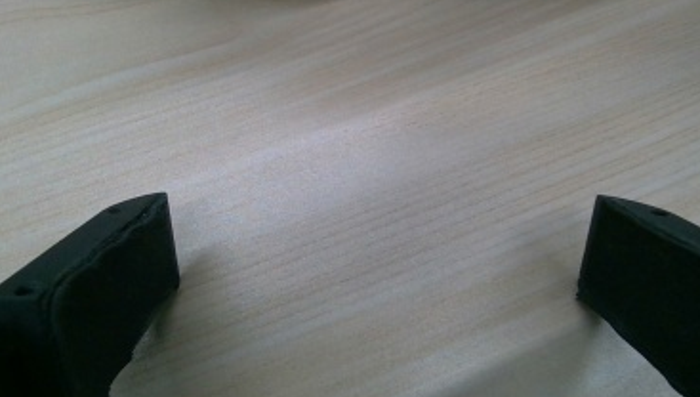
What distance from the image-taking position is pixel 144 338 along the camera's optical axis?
91 mm

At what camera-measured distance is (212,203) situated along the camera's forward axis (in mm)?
105

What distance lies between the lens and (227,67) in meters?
0.12

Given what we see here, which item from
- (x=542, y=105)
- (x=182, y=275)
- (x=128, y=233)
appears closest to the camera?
(x=128, y=233)

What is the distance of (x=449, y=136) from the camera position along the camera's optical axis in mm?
114

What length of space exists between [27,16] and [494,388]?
175 millimetres

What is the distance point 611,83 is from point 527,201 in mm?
50

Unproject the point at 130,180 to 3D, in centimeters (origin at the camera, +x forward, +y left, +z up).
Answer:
(10.7, 5.8, 0.5)

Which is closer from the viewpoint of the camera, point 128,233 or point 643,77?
point 128,233

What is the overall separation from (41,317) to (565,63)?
0.14m

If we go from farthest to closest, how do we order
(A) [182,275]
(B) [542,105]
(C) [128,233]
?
(B) [542,105] > (A) [182,275] > (C) [128,233]

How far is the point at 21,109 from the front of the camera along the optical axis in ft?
0.38

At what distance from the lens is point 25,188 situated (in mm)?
106

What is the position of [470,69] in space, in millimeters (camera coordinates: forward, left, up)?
(124, -36, 39)

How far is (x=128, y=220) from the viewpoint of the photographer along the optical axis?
7.2 centimetres

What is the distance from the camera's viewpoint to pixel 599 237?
0.262ft

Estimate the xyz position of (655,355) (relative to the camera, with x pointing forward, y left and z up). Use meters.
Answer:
(0.071, -0.051, -0.026)

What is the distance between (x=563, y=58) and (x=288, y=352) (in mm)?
116

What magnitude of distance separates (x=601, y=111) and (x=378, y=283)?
0.268 feet

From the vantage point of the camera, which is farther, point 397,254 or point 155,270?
point 397,254

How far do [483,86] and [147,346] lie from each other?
0.11m

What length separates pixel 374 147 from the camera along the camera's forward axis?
11.2 centimetres
